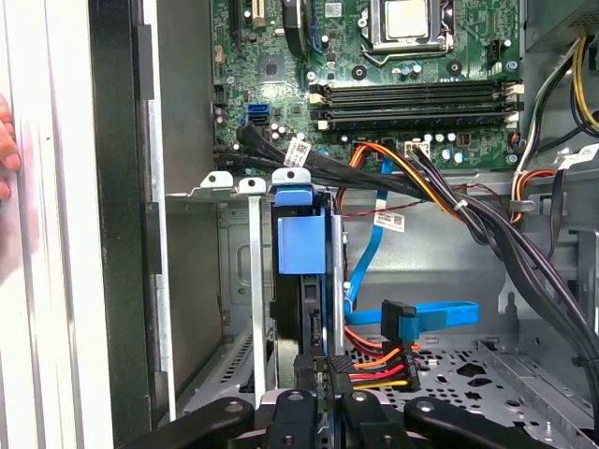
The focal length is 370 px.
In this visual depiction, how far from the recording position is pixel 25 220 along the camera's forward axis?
1.159 feet

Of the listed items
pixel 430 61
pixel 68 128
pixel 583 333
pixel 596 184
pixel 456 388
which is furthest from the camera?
pixel 68 128

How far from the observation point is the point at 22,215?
0.353m

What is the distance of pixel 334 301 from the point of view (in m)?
0.181

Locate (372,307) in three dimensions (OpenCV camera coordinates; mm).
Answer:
(66, 68, 328)

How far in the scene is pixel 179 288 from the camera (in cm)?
22.9

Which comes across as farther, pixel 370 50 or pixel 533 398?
pixel 370 50

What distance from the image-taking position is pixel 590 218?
21.7 cm

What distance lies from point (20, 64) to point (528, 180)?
455 millimetres

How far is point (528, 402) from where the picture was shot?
223 millimetres

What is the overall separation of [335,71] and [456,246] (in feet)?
0.588

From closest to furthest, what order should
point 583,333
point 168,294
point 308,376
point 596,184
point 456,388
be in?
point 308,376, point 168,294, point 583,333, point 596,184, point 456,388

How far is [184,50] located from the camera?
24.8cm

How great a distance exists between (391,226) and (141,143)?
0.569 feet

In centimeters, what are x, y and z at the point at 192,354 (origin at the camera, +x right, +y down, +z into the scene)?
(-6.9, 8.1, 24.1)

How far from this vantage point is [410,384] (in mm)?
173

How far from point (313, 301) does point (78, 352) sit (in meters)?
0.295

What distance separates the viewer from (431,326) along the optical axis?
193 millimetres

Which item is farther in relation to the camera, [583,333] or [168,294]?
[583,333]

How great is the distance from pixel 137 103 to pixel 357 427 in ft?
0.486

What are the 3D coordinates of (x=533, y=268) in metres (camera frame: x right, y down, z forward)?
(0.143, 0.024, 0.223)

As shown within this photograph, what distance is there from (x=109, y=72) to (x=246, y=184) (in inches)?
2.91

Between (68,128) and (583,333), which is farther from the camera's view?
(68,128)
